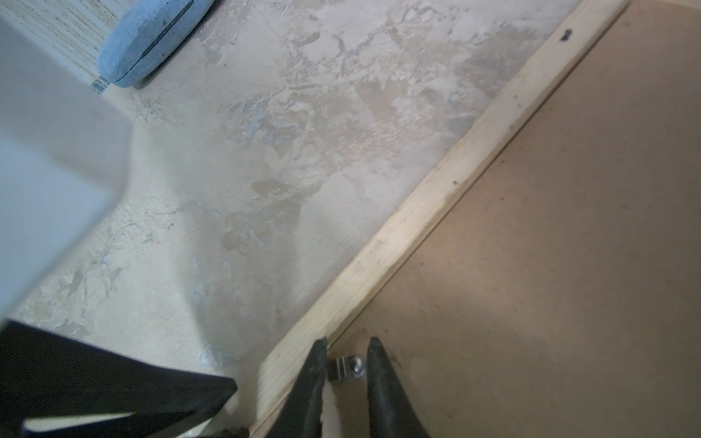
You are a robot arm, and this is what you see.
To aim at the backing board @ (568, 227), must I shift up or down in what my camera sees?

up

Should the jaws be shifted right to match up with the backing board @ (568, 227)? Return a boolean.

True

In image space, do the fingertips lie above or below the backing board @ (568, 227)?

Below

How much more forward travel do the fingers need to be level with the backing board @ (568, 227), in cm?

1.8

